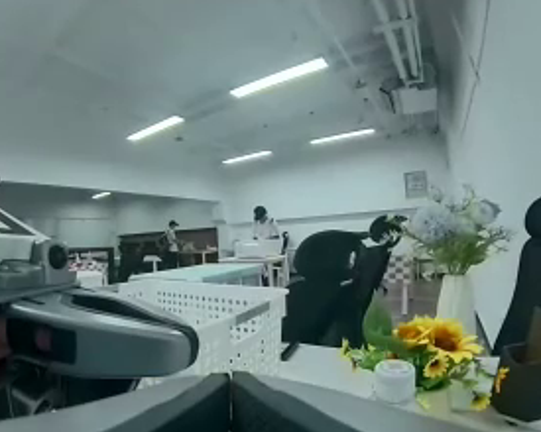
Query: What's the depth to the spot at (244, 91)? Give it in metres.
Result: 3.45
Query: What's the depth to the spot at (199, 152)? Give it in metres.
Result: 6.40
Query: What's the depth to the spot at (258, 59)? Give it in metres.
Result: 4.11
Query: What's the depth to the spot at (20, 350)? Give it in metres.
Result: 0.12
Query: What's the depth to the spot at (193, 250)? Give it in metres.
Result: 5.63
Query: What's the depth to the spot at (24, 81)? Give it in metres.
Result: 3.40
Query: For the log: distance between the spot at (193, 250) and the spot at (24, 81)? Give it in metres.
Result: 4.19
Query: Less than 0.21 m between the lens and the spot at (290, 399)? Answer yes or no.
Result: yes
